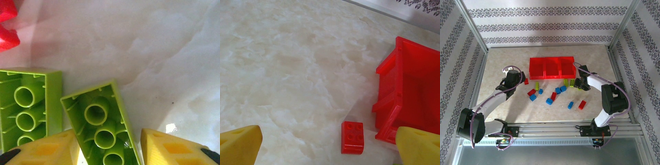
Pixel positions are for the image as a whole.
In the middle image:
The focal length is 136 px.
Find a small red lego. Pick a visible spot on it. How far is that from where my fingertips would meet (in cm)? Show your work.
Where the fingertips would meet: at (328, 133), depth: about 9.4 cm
Small red lego: at (352, 138), depth: about 20.5 cm
Forward = object depth - fingertip depth = 20.5 - 9.4 = 11.1 cm
Right of the fingertips: about 3.7 cm
Down from the fingertips: about 4.9 cm
Straight-line distance = sqrt(forward^2 + right^2 + down^2) = sqrt(11.1^2 + 3.7^2 + 4.9^2) = 12.7 cm
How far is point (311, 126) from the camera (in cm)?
22.4
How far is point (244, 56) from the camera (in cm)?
25.9
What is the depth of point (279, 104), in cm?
23.0
